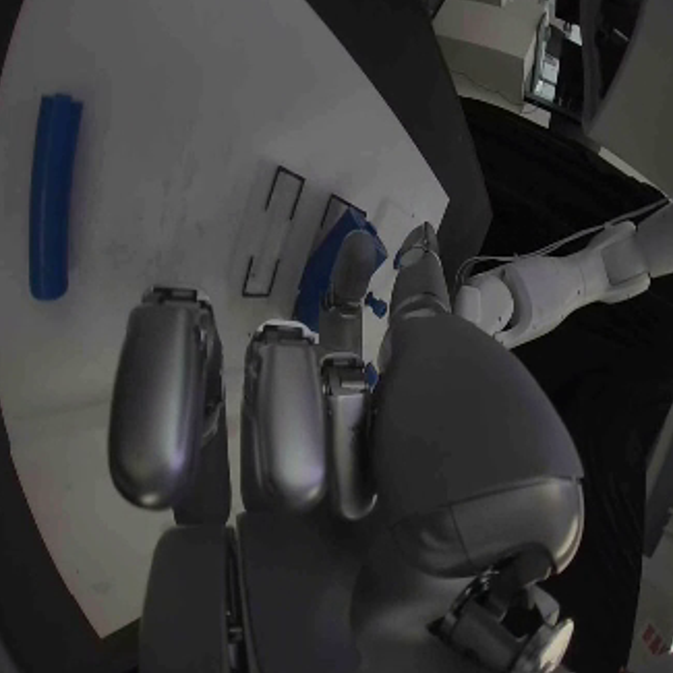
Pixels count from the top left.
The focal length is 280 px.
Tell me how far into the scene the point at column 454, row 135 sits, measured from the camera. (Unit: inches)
About 10.5 inches from the camera.
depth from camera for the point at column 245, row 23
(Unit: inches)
Looks like 3.3 inches.
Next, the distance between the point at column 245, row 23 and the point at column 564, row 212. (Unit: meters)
Estimated: 1.561 meters.
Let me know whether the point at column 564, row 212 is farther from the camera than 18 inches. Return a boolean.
true
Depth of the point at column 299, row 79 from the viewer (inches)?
It's roughly 4.5 inches from the lens.
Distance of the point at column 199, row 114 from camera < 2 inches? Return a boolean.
false
